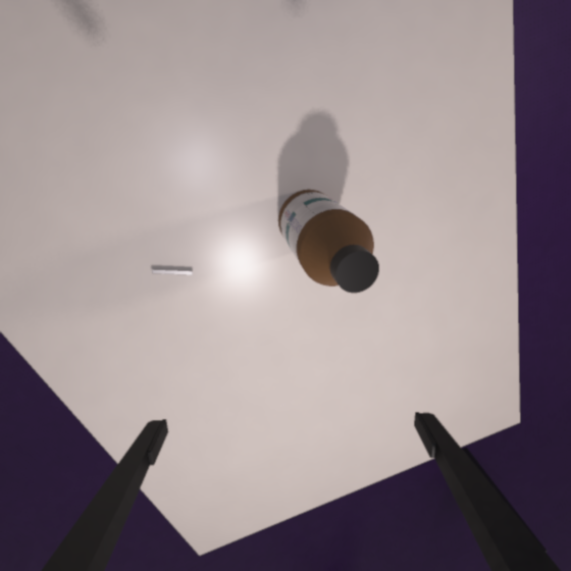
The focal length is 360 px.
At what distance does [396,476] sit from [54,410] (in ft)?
5.344

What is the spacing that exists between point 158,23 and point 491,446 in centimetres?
231.2

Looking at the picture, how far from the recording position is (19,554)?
158.6 cm

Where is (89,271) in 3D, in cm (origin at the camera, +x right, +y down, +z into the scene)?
(-18.3, -1.3, 33.4)

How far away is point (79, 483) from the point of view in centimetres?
148.0

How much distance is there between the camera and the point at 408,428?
0.517 meters

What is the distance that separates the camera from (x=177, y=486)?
47.7 centimetres

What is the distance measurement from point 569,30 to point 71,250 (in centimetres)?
150.7

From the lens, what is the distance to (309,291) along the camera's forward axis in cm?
38.9

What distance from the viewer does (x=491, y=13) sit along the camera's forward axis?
12.11 inches

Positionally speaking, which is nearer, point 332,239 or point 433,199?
point 332,239

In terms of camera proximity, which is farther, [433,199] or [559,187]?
[559,187]

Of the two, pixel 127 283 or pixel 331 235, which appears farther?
pixel 127 283

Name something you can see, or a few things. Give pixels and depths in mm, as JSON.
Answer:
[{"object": "bottle", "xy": [328, 241], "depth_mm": 248}]

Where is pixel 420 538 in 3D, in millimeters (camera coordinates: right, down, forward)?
(828, 1553, 2197)

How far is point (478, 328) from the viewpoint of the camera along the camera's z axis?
461 mm

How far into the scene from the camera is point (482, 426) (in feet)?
1.802

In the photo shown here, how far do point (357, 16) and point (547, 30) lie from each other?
1211mm
